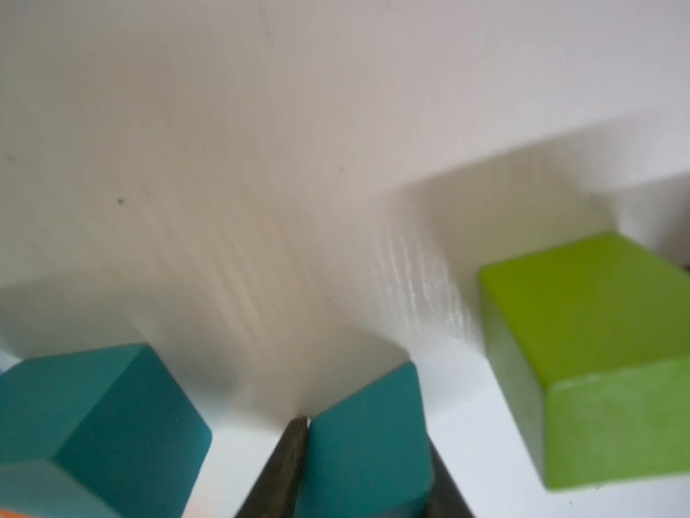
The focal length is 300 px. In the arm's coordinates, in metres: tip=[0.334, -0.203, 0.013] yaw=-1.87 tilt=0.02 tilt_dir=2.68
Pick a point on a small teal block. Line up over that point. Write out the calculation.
Small teal block: at (364, 452)
Going straight down, the gripper lands at: (355, 428)
Gap right in the picture ≈ 0.003 m
Gap up in the picture ≈ 0.019 m, after correcting for the viewing angle (in raw pixels, the point is below the landing spot)
Picture right, in the arm's axes = (cos(yaw), sin(yaw)) = (cos(-1.87), sin(-1.87)) = (-0.295, -0.956)
Picture up, in the arm's axes = (-sin(yaw), cos(yaw)) = (0.956, -0.295)
Move = gap right · picture right + gap up · picture up = 0.003 · (-0.295, -0.956) + 0.019 · (0.956, -0.295) = (0.017, -0.008) m
Goal = tip + move = (0.334, -0.203) + (0.017, -0.008) = (0.351, -0.211) m
Distance to move = √(0.017² + (-0.008)²) = 0.019 m
Lined up already (within 0.02 m)? 0.019 < 0.02, so yes
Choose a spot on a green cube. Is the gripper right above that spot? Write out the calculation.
Green cube: at (621, 350)
Going straight down, the gripper lands at: (355, 428)
Gap right in the picture ≈ 0.038 m
Gap up in the picture ≈ 0.059 m
Picture right, in the arm's axes = (cos(yaw), sin(yaw)) = (cos(-1.87), sin(-1.87)) = (-0.295, -0.956)
Picture up, in the arm's axes = (-sin(yaw), cos(yaw)) = (0.956, -0.295)
Move = gap right · picture right + gap up · picture up = 0.038 · (-0.295, -0.956) + 0.059 · (0.956, -0.295) = (0.045, -0.054) m
Goal = tip + move = (0.334, -0.203) + (0.045, -0.054) = (0.379, -0.257) m
Distance to move = √(0.045² + (-0.054)²) = 0.070 m
Lined up (within 0.02 m)? 0.070 ≥ 0.02, so no
